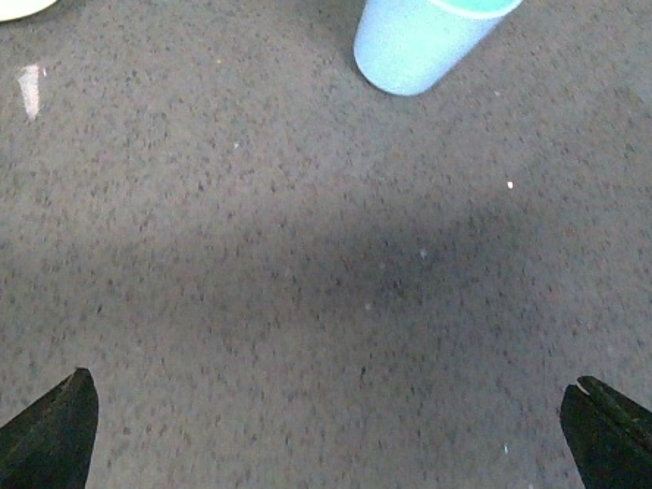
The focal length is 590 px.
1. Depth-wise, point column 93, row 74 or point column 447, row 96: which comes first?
Point column 93, row 74.
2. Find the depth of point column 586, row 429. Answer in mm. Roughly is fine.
98 mm.
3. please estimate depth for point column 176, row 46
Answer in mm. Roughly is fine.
334 mm.
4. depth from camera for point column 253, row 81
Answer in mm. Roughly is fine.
340 mm.
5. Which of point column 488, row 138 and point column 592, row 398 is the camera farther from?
Point column 488, row 138.
